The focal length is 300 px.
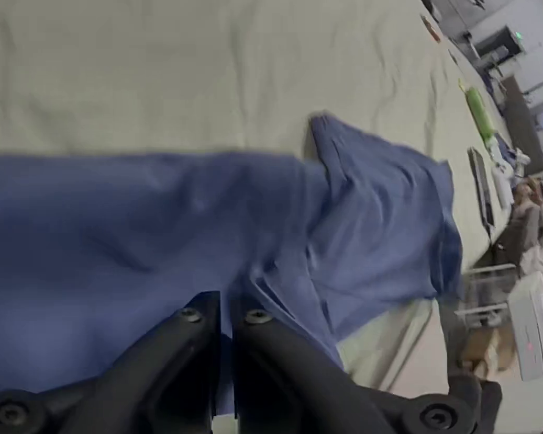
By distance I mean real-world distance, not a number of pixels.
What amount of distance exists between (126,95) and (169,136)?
0.033 meters

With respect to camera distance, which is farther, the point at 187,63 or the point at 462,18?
the point at 462,18

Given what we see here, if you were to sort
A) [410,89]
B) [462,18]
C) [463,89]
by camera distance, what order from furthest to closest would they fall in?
[462,18] > [463,89] > [410,89]

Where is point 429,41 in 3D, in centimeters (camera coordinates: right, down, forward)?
(43.1, -43.2, 61.5)

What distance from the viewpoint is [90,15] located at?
126 millimetres

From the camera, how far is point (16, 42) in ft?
0.314

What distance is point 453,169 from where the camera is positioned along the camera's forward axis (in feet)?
1.414

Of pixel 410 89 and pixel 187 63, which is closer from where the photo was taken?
pixel 187 63

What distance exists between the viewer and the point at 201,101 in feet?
0.546

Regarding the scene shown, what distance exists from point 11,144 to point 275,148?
15.9 centimetres

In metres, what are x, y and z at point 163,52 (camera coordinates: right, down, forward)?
(-0.066, -0.101, 0.154)

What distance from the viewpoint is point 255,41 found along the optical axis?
0.208 m

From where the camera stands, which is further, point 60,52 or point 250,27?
point 250,27

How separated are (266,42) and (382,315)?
0.862 ft

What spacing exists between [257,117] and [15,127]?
0.486 feet

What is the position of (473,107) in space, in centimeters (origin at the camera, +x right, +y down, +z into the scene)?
(59.4, -28.3, 69.7)

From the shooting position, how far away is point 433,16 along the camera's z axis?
3222 mm

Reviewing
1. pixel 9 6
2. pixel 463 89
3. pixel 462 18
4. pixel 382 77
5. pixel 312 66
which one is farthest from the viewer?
pixel 462 18

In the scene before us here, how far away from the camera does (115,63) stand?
0.134 meters

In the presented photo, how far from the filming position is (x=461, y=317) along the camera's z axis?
1805 millimetres

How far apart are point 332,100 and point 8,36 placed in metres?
0.257

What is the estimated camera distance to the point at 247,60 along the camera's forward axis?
7.84 inches

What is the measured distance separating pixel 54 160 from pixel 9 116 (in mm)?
33
